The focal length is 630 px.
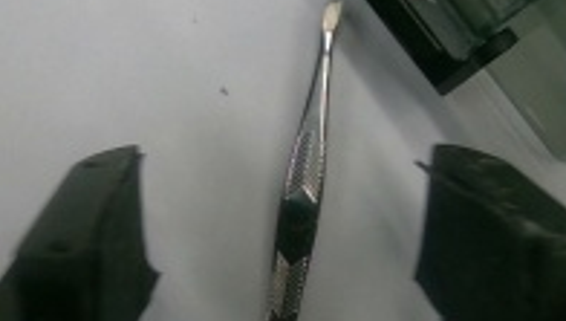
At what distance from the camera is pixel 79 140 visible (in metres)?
0.118

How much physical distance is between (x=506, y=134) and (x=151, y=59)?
6.8cm

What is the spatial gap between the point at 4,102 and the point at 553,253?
3.86 inches

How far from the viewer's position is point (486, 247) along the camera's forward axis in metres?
0.082

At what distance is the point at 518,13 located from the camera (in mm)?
89

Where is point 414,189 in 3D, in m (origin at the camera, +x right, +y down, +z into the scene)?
(0.024, 0.006, 0.120)

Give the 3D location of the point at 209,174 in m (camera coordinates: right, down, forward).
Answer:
(-0.014, 0.003, 0.118)

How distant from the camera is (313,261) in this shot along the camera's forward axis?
0.387ft

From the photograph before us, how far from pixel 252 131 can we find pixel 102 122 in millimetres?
29

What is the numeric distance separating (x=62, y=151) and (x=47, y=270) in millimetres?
54

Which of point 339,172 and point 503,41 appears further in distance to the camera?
point 339,172

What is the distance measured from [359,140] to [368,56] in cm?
1.6

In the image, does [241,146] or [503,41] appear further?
[241,146]

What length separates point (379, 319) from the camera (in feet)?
0.385

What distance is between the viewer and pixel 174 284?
0.116 meters

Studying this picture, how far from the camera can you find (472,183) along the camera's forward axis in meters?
0.088

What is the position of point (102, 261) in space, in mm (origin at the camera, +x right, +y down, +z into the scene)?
(-21, 12, 73)

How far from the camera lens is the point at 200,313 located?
0.116 meters

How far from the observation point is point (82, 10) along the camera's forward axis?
12.0 cm
